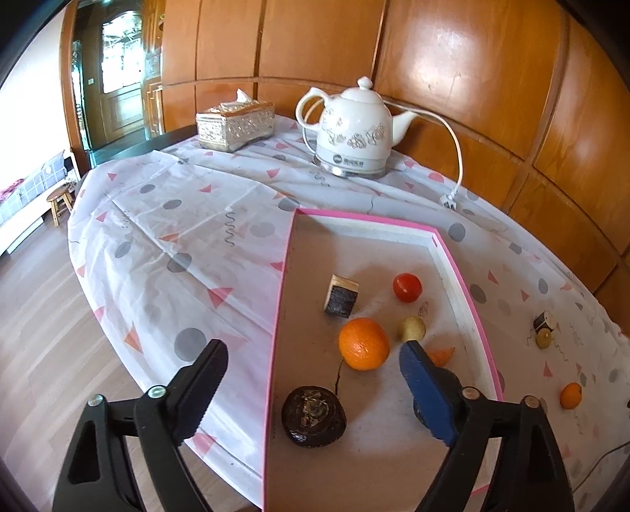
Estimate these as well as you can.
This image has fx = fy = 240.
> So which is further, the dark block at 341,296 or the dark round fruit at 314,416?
the dark block
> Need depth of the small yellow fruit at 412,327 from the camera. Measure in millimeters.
191 millimeters
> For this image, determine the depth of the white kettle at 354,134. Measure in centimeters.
37 centimeters
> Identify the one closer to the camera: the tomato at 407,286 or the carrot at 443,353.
the carrot
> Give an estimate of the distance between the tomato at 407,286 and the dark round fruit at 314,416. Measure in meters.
0.15 meters
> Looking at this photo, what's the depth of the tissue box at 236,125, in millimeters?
443 millimeters
